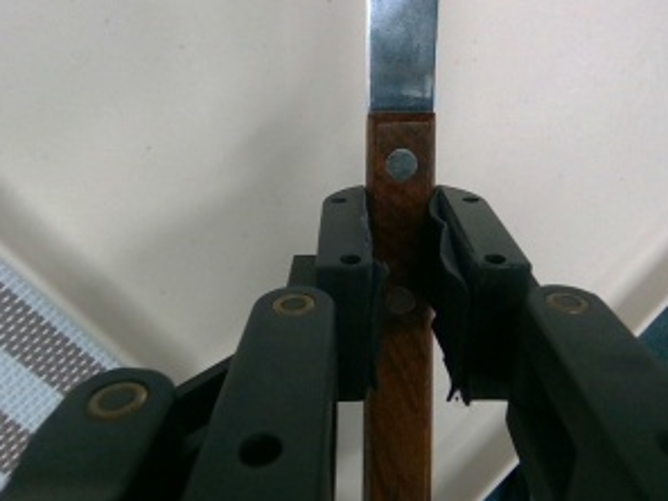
Input: what's the real distance the spot at x=484, y=100 to the spot at x=400, y=183
Report lengths in m.
Output: 0.057 m
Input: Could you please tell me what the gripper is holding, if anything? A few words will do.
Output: A wooden handle with metal rivets
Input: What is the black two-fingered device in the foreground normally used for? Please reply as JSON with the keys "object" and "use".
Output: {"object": "gripper", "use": "grasping and holding objects"}
Input: For the spot at x=484, y=100 and the spot at x=102, y=204, whose distance to the camera is larger?
Output: the spot at x=484, y=100
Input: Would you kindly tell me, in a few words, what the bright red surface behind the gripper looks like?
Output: It's not red; it's smooth and off-white.
